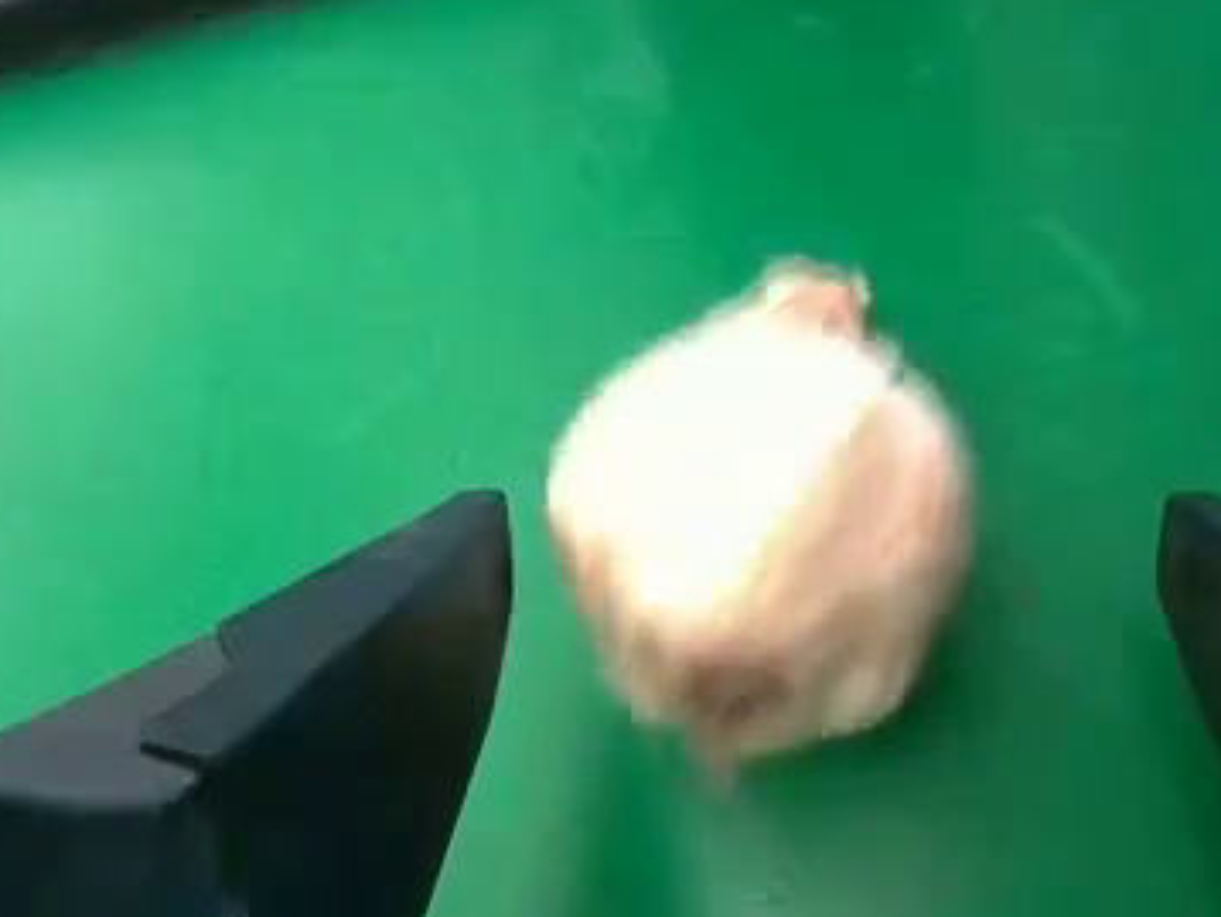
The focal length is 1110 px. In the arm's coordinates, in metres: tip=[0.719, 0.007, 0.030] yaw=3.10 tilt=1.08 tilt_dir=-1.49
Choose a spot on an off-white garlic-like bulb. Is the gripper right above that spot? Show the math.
Off-white garlic-like bulb: at (765, 509)
Where the gripper would land: (851, 558)
Gap right in the image ≈ -0.005 m
Gap up in the image ≈ -0.003 m
Image right, in the arm's axes = (cos(yaw), sin(yaw)) = (cos(3.10), sin(3.10)) = (-0.999, 0.042)
Image up, in the arm's axes = (-sin(yaw), cos(yaw)) = (-0.042, -0.999)
Move = gap right · image right + gap up · image up = -0.005 · (-0.999, 0.042) + (-0.003) · (-0.042, -0.999) = (0.005, 0.003) m
Goal = tip + move = (0.719, 0.007) + (0.005, 0.003) = (0.724, 0.010) m
Length of the move = √(0.005² + 0.003²) = 0.006 m
Lined up (within 0.02 m)? 0.006 < 0.02, so yes
